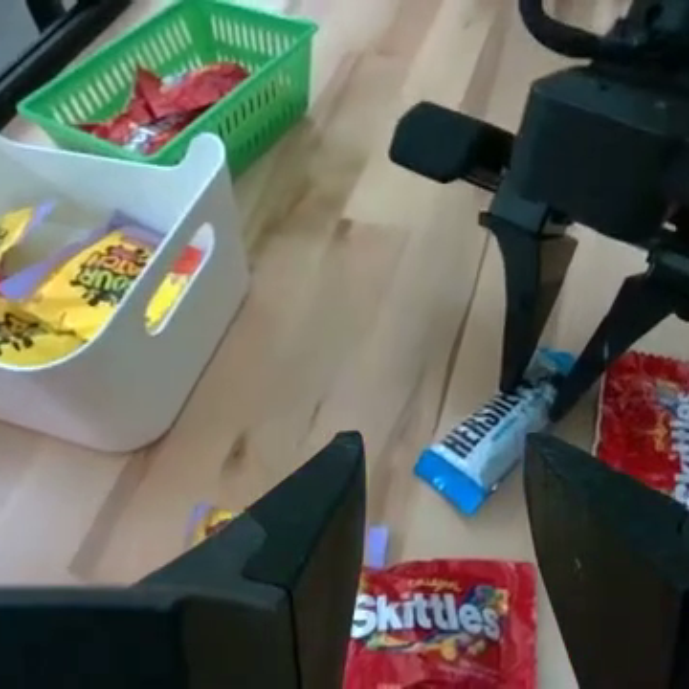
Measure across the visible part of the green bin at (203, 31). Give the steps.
Physical size ~ 14.1 cm
Edge pixels: (75, 66), (306, 99)
Apparent size = sqrt((306 - 75)**2 + (99 - 66)**2) = 233 px
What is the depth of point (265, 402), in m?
0.293
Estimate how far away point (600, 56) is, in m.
0.209
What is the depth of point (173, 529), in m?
0.260
